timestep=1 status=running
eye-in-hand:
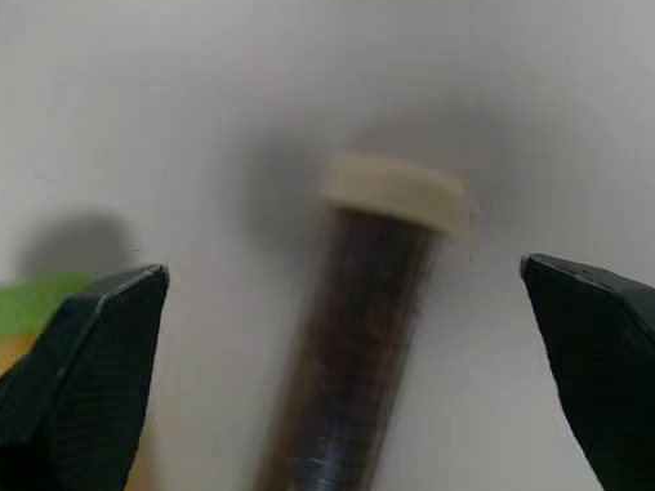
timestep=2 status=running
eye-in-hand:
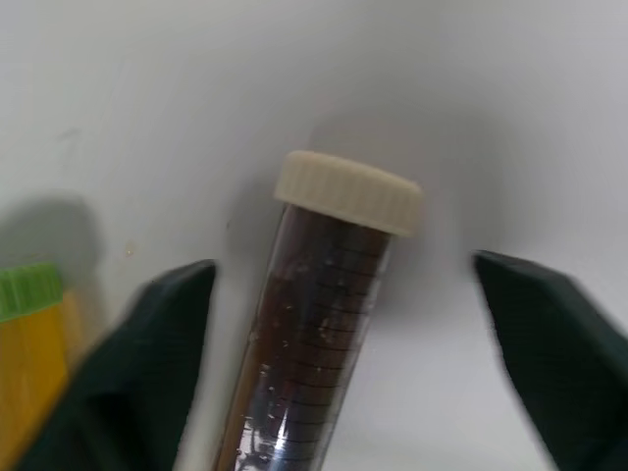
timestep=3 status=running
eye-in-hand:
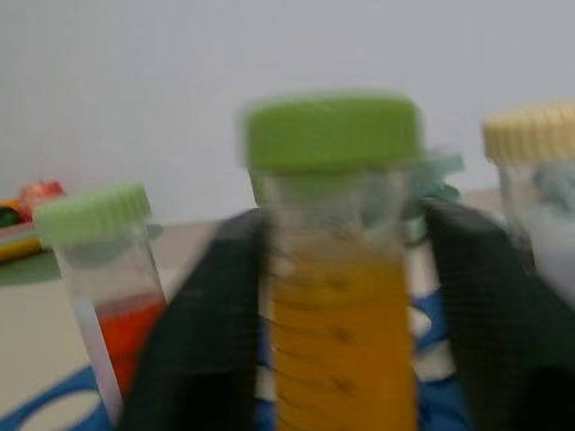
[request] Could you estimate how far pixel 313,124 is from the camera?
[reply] Pixel 313,124 sits about 8.2 centimeters away.
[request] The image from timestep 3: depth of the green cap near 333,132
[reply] Somewhere near 8.2 centimeters.
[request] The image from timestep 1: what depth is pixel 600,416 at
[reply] The camera is 7.8 centimeters from pixel 600,416.
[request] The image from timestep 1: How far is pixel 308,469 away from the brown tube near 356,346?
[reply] Best guess: 3.1 centimeters.
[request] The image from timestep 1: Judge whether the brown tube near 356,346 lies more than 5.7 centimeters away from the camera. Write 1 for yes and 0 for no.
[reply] 1
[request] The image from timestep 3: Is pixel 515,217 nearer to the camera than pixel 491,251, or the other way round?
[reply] Pixel 491,251, by the look of it.
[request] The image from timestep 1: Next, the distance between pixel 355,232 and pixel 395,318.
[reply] About 2.2 centimeters.
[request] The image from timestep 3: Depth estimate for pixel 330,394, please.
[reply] It's roughly 9.0 centimeters from the lens.
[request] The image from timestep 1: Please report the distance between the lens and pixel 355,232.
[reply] Somewhere near 11.8 centimeters.
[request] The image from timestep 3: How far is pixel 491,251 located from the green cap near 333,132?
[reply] Looks like 3.1 centimeters.
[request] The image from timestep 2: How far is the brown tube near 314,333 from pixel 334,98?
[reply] Straight line: 6.0 centimeters.
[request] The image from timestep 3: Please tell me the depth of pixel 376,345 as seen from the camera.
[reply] Close to 9.0 centimeters.
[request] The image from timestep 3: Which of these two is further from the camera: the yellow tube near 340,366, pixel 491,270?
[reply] The yellow tube near 340,366, it's more distant.
